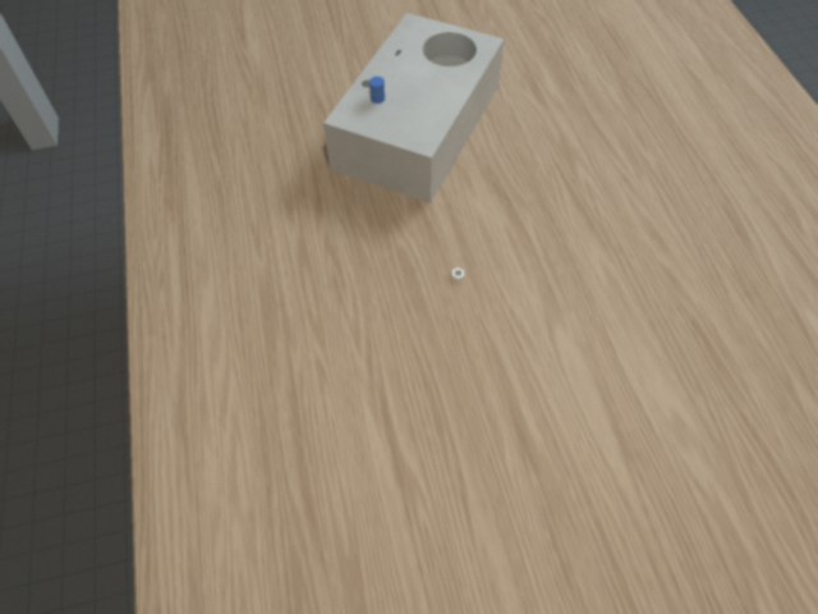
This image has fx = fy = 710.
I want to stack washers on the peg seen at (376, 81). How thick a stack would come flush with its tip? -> 2 centimetres.
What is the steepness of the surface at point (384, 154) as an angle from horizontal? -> 90 deg.
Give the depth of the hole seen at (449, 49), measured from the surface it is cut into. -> 3 centimetres.
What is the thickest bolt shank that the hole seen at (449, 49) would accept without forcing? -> 5 centimetres.
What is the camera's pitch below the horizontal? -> 57 deg.
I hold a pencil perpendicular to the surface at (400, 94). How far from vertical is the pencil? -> 0 deg.
